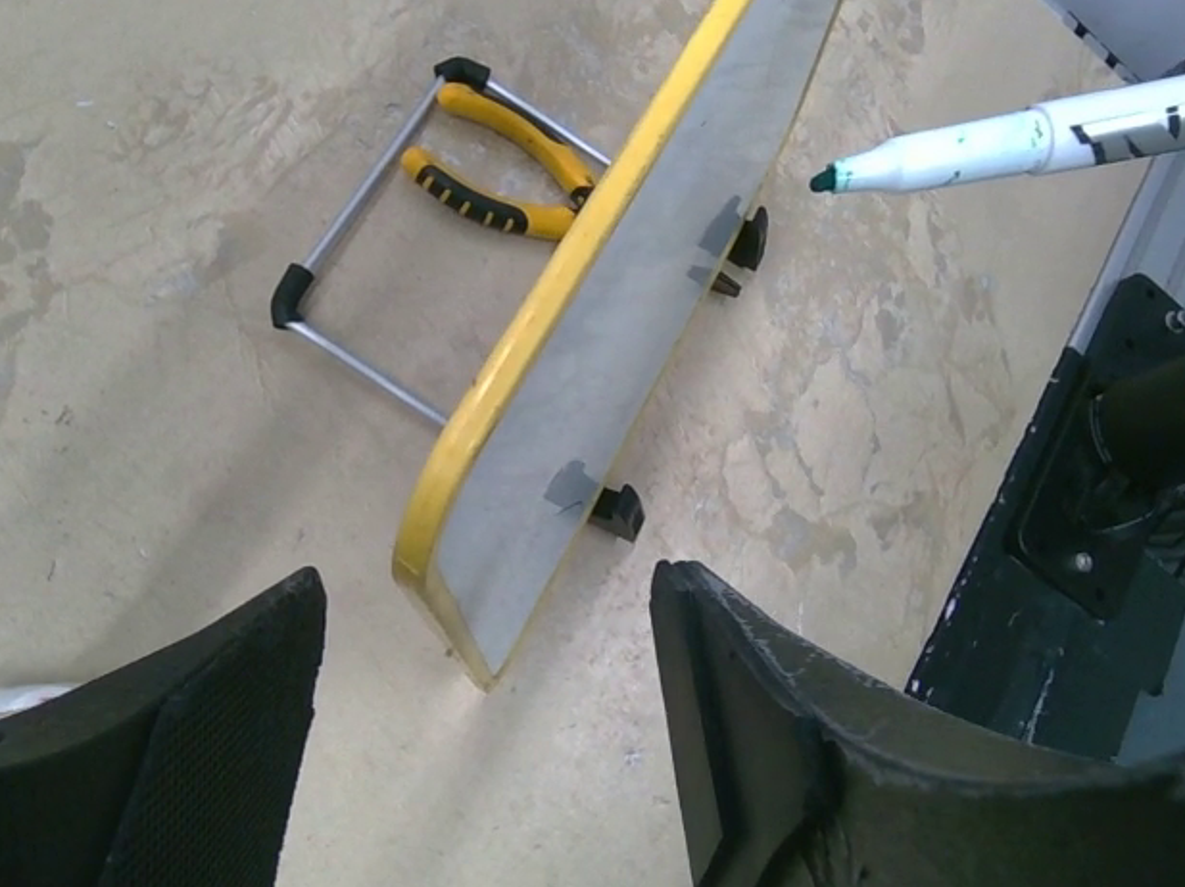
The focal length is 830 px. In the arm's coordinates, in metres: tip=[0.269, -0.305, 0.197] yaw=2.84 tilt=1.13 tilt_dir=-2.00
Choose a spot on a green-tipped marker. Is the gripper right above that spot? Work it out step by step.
Green-tipped marker: at (1066, 137)
Spot straight below the gripper: (465, 595)
Offset right in the picture: about 0.061 m
Offset up in the picture: about 0.053 m
Picture right, in the arm's axes = (cos(yaw), sin(yaw)) = (cos(2.84), sin(2.84)) = (-0.955, 0.297)
Picture up, in the arm's axes = (-sin(yaw), cos(yaw)) = (-0.297, -0.955)
Move = offset right * picture right + offset up * picture up = 0.061 * (-0.955, 0.297) + 0.053 * (-0.297, -0.955) = (-0.074, -0.032) m
Goal = tip + move = (0.269, -0.305) + (-0.074, -0.032) = (0.195, -0.337) m
Distance to move = sqrt((-0.074)^2 + (-0.032)^2) = 0.081 m
Lined up (within 0.02 m)? 0.081 >= 0.02, so no
